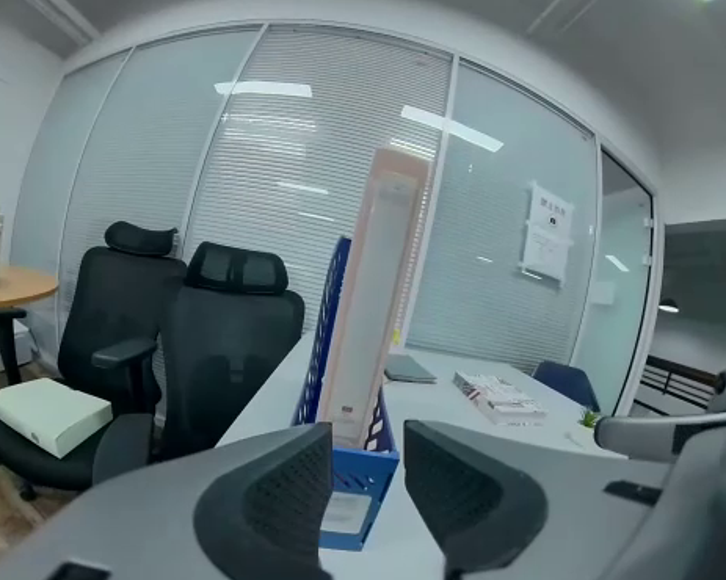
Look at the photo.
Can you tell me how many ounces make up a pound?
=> There are 16 ounces in a pound.
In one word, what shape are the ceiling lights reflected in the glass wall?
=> Rectangular
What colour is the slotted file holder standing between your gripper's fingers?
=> The file holder is blue.
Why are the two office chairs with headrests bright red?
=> They're black, not red.
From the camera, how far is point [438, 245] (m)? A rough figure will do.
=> That's 1.03 metres.
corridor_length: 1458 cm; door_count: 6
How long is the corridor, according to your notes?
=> The corridor is 1458 cm long.
